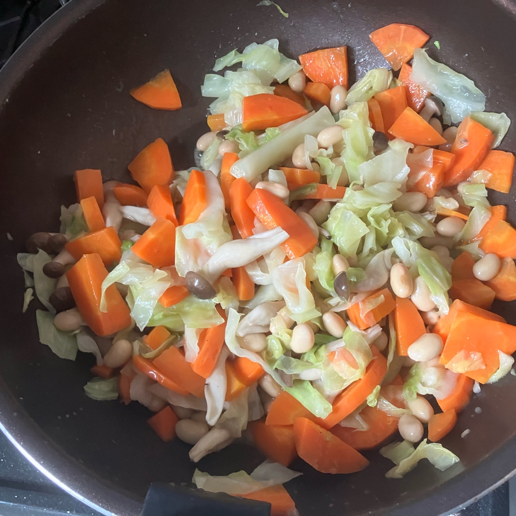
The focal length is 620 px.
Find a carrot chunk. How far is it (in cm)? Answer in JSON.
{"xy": [91, 296], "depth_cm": 26.4}
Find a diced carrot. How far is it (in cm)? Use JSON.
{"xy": [482, 342], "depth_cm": 25.0}
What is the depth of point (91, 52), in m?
0.280
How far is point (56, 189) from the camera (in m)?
0.281
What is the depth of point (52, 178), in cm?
27.8
